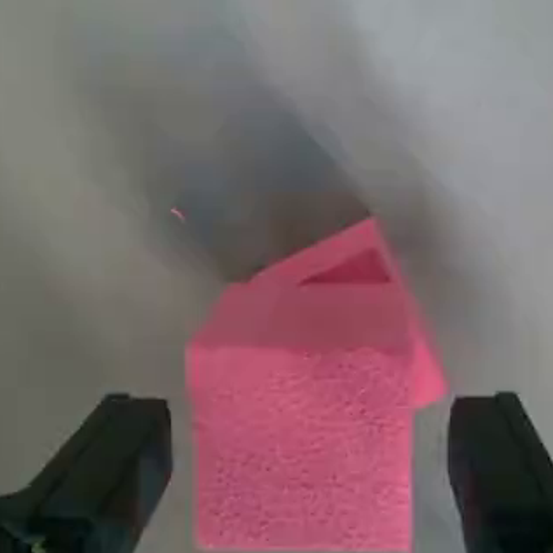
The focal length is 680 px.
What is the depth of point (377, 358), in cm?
17.6
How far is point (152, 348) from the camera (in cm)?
30.5
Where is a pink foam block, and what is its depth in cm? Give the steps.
Position in the image: (300, 374)
Edge pixels: (194, 417), (410, 417)
Span in the image = 410 - 194 = 216 px
Physical span: about 5.8 cm
Depth = focal length * physical span / span in the image = 680 * 5.8 / 216 = 18.3 cm
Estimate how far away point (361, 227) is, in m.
0.29
